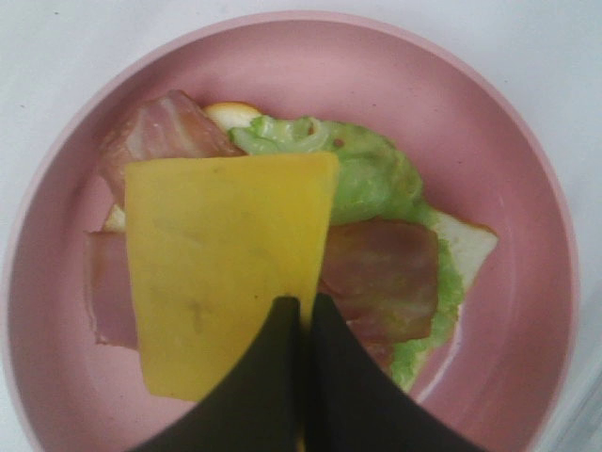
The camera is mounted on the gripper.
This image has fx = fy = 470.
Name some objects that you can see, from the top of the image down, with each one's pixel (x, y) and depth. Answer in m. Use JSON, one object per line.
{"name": "bacon slice", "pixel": [171, 125], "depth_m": 0.162}
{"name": "green lettuce leaf", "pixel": [376, 179], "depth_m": 0.170}
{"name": "bread slice", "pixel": [468, 244], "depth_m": 0.180}
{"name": "bacon slice", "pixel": [381, 277], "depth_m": 0.168}
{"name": "bacon slice", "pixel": [108, 300], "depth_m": 0.160}
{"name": "pink bowl", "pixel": [499, 379], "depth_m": 0.195}

